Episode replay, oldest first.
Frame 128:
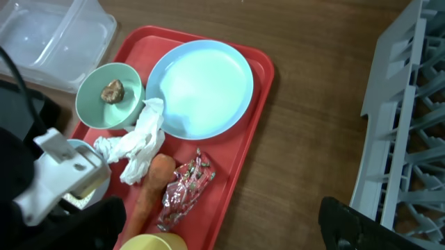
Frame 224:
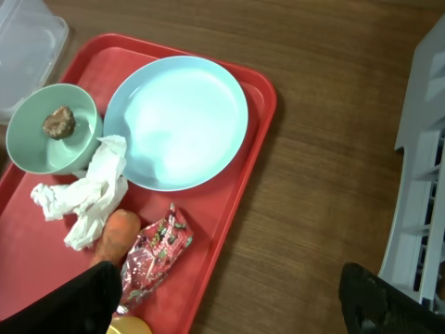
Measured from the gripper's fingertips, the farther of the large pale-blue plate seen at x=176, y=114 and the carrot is the large pale-blue plate.
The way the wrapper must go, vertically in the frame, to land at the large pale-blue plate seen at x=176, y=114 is up.
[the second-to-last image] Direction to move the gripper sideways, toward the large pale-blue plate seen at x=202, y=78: left.
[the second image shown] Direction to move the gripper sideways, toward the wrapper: left.
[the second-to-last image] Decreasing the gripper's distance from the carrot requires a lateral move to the left.
